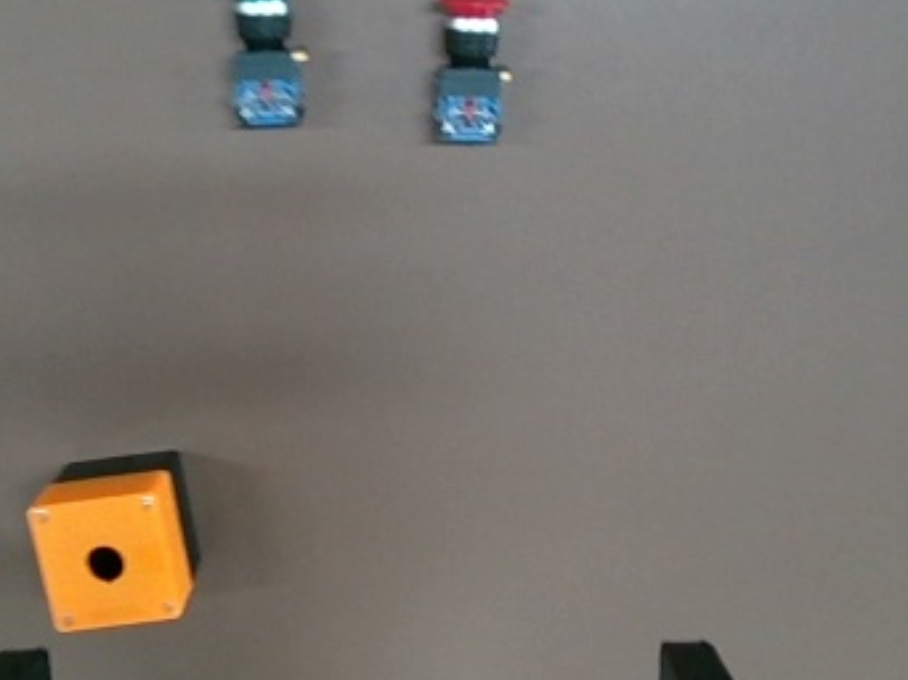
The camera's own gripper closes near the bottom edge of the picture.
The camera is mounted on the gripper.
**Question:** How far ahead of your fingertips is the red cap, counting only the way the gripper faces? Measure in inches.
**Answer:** 15.7

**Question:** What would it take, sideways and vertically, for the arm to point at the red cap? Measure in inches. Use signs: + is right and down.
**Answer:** [+1.3, -6.5]

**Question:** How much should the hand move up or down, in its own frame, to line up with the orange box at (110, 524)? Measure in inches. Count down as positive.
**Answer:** +4.5

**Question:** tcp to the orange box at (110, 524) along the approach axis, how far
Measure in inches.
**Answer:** 15.3

